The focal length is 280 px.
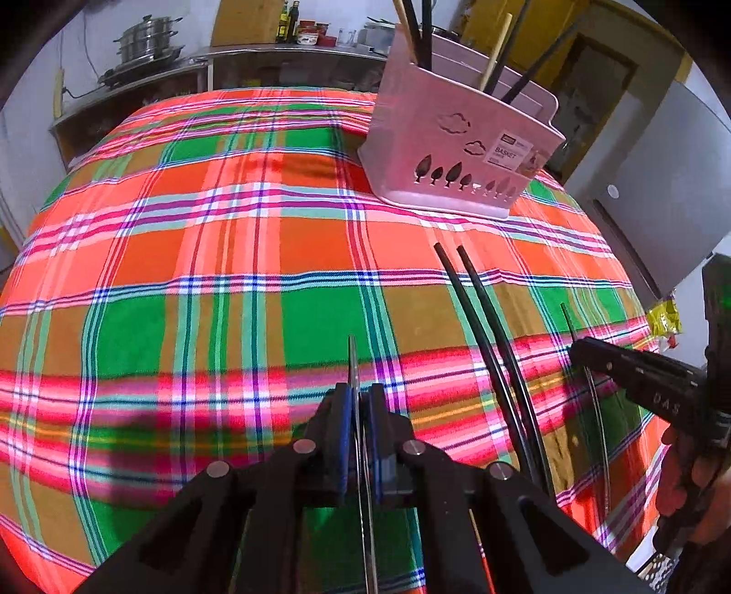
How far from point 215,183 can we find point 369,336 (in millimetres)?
161

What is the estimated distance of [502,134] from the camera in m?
0.15

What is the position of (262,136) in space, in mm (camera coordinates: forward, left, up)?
(211, 95, 173)

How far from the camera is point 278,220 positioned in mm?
165

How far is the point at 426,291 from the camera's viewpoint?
0.17 metres

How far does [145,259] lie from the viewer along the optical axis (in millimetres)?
130

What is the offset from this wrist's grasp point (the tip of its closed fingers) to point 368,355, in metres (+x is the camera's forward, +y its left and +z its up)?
(0.007, -0.003, 0.017)

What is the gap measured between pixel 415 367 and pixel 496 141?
0.17 metres

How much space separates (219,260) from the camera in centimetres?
14.2

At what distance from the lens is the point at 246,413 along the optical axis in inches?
4.34

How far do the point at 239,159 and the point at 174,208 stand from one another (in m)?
0.07

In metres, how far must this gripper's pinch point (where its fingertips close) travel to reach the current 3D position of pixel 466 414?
0.06

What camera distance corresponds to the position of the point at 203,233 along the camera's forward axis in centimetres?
14.8

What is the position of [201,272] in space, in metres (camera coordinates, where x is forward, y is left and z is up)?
(0.136, 0.089, 0.026)

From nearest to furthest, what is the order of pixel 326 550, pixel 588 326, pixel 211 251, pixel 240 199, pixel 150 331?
1. pixel 326 550
2. pixel 150 331
3. pixel 211 251
4. pixel 240 199
5. pixel 588 326

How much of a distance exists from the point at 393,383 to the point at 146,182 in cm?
24.3

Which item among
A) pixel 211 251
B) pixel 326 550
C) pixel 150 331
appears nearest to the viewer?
pixel 326 550

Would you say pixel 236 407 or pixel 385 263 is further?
pixel 385 263

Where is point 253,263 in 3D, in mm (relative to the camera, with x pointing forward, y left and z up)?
(147, 61, 31)

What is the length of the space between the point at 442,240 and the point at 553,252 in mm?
142

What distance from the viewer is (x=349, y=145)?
231 mm

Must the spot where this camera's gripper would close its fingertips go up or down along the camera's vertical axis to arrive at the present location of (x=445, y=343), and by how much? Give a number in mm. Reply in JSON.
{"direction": "up", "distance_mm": 21}

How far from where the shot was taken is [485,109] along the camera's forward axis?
135mm

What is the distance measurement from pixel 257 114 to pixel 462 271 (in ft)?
0.91

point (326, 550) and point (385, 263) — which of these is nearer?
point (326, 550)

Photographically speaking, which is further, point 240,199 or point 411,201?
point 411,201

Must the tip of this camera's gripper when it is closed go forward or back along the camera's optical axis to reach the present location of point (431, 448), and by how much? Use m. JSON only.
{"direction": "back", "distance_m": 0.053}
